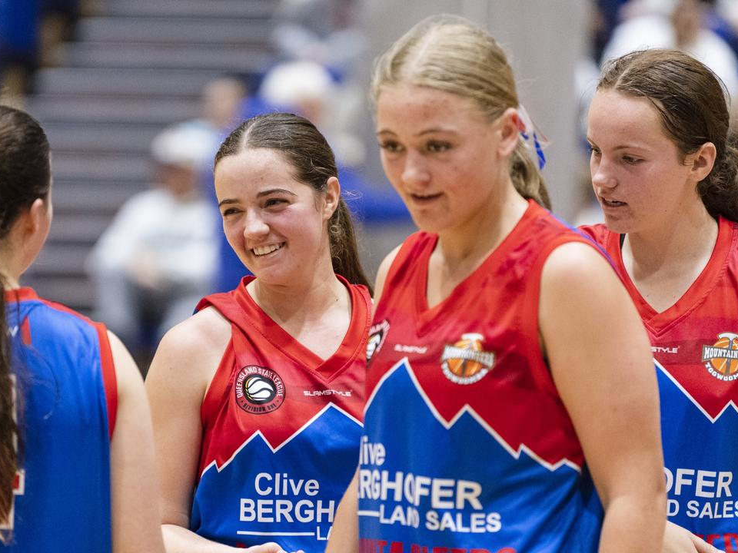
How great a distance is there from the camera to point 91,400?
13.7 ft

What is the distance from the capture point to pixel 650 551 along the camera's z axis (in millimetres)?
3717

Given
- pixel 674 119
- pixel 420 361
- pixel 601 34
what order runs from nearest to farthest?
pixel 420 361 < pixel 674 119 < pixel 601 34

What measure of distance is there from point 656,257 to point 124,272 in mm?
9090

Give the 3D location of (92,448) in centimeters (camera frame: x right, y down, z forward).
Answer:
(-47, 29, 417)

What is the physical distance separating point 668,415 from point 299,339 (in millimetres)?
877

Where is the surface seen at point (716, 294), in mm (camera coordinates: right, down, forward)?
(697, 36, 4921)

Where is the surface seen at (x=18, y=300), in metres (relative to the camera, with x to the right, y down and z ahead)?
(-0.60, 0.04, 4.19)

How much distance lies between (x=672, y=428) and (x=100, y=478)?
1.24 m

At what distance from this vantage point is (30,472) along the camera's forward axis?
13.6ft

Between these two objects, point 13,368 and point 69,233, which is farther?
point 69,233

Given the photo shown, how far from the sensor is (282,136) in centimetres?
532

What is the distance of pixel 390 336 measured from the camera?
4204 mm

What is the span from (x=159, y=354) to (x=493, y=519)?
1398 mm

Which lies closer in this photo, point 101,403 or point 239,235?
point 101,403

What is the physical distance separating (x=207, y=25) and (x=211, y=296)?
14.3 metres

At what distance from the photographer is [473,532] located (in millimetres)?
3943

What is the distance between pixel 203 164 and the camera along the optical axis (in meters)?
14.3

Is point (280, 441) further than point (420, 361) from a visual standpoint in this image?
Yes

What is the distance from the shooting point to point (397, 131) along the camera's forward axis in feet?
12.8

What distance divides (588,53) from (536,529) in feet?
44.8

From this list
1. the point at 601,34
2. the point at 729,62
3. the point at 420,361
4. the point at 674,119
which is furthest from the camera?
the point at 601,34

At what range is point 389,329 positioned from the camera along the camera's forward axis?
4231 millimetres
